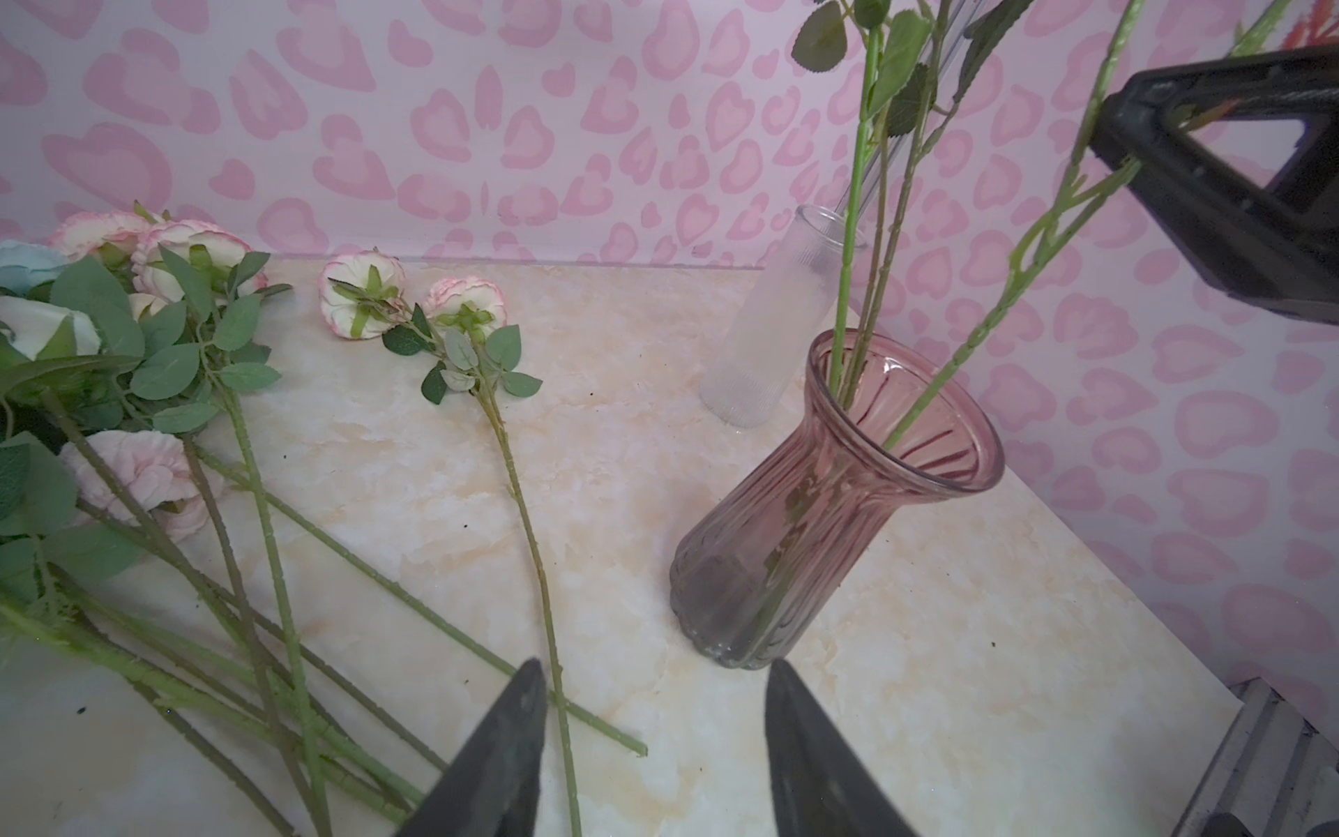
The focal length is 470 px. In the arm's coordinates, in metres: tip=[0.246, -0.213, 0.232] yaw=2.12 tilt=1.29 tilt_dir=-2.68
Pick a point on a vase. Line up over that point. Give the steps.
Vase: pixel (764, 559)
Spot straight below the gripper: below the picture
Gap right in the picture ≈ 0.106 m
Gap up in the picture ≈ 0.111 m
Picture right, in the arm's axes = (cos(yaw), sin(yaw)) = (cos(2.12), sin(2.12)) = (-0.522, 0.853)
Picture up, in the arm's axes = (-sin(yaw), cos(yaw)) = (-0.853, -0.522)
Move = gap right × picture right + gap up × picture up = 0.106 × (-0.522, 0.853) + 0.111 × (-0.853, -0.522) = (-0.150, 0.032) m
New position = tip + move = (0.246, -0.213) + (-0.150, 0.032) = (0.096, -0.181) m
Length of the move = √((-0.150)² + 0.032²) = 0.153 m
Already lined up (within 0.02 m)? 0.153 ≥ 0.02, so no
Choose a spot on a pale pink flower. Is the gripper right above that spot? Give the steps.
Pale pink flower: pixel (462, 303)
Spot straight below the gripper: below the picture
Gap right in the picture ≈ -0.126 m
Gap up in the picture ≈ 0.353 m
Picture right, in the arm's axes = (cos(yaw), sin(yaw)) = (cos(2.12), sin(2.12)) = (-0.522, 0.853)
Picture up, in the arm's axes = (-sin(yaw), cos(yaw)) = (-0.853, -0.522)
Move = gap right × picture right + gap up × picture up = -0.126 × (-0.522, 0.853) + 0.353 × (-0.853, -0.522) = (-0.235, -0.292) m
New position = tip + move = (0.246, -0.213) + (-0.235, -0.292) = (0.011, -0.505) m
Length of the move = √((-0.235)² + (-0.292)²) = 0.375 m
Lined up (within 0.02 m)? 0.375 ≥ 0.02, so no
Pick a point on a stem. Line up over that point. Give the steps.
Stem: pixel (485, 390)
Spot straight below the gripper: below the picture
Gap right in the picture ≈ -0.085 m
Gap up in the picture ≈ 0.275 m
Picture right, in the arm's axes = (cos(yaw), sin(yaw)) = (cos(2.12), sin(2.12)) = (-0.522, 0.853)
Picture up, in the arm's axes = (-sin(yaw), cos(yaw)) = (-0.853, -0.522)
Move = gap right × picture right + gap up × picture up = -0.085 × (-0.522, 0.853) + 0.275 × (-0.853, -0.522) = (-0.190, -0.216) m
New position = tip + move = (0.246, -0.213) + (-0.190, -0.216) = (0.056, -0.429) m
Length of the move = √((-0.190)² + (-0.216)²) = 0.288 m
Already lined up (within 0.02 m)? 0.288 ≥ 0.02, so no
